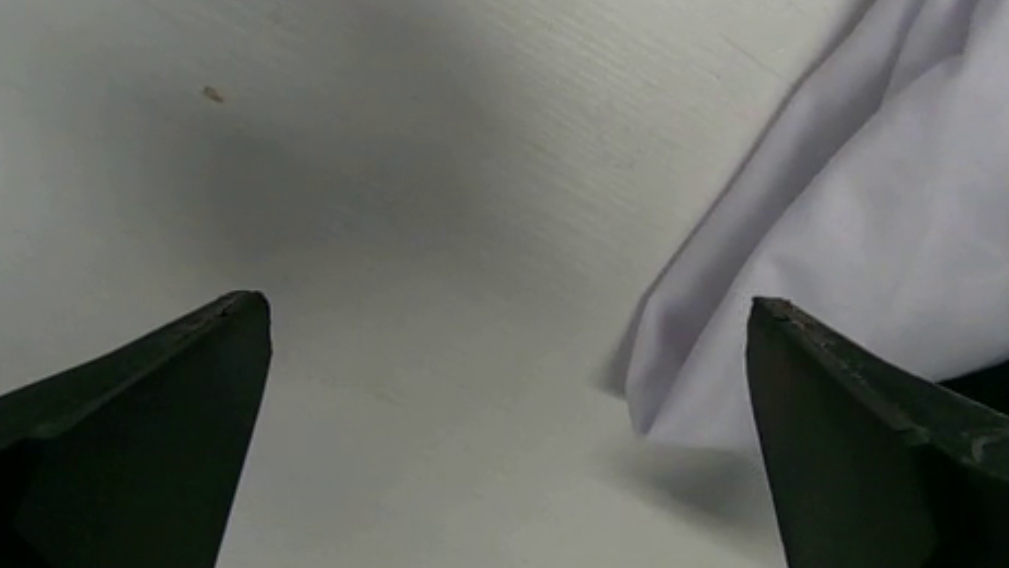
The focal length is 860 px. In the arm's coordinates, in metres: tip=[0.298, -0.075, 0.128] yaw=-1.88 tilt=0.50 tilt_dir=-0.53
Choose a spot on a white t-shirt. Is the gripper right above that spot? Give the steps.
White t-shirt: pixel (1007, 125)
Spot straight below the gripper: (473, 120)
Offset right in the image ≈ 0.168 m
Offset up in the image ≈ -0.005 m
Image right, in the arm's axes = (cos(yaw), sin(yaw)) = (cos(-1.88), sin(-1.88)) = (-0.304, -0.953)
Image up, in the arm's axes = (-sin(yaw), cos(yaw)) = (0.953, -0.304)
Move = offset right × image right + offset up × image up = 0.168 × (-0.304, -0.953) + (-0.005) × (0.953, -0.304) = (-0.056, -0.159) m
Goal = tip + move = (0.298, -0.075) + (-0.056, -0.159) = (0.242, -0.234) m
Length of the move = √((-0.056)² + (-0.159)²) = 0.169 m
Lined up (within 0.02 m)? 0.169 ≥ 0.02, so no
